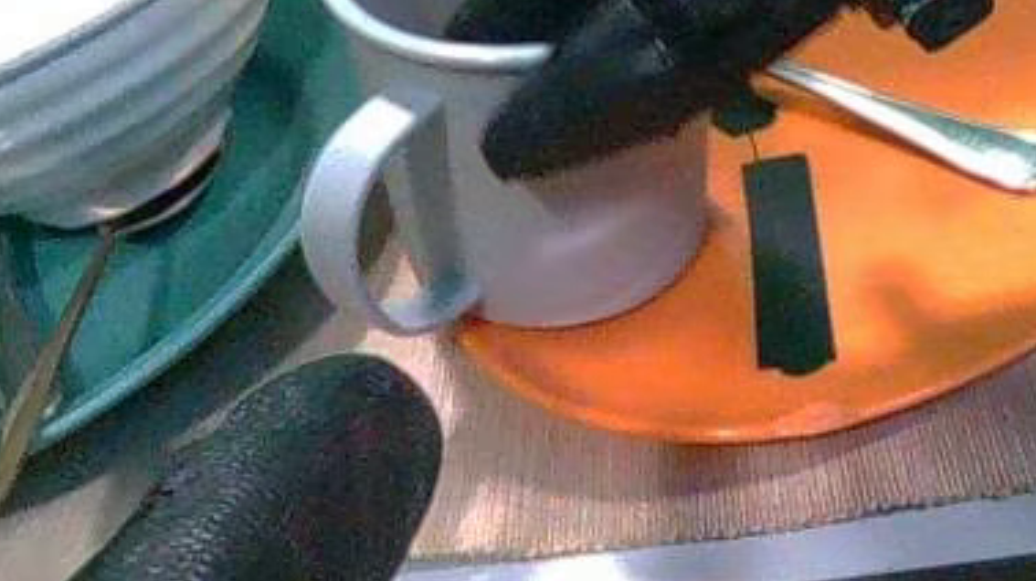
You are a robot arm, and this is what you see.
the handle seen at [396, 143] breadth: 1.2 inches
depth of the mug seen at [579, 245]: 9.5 inches
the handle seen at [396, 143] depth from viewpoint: 8.4 inches
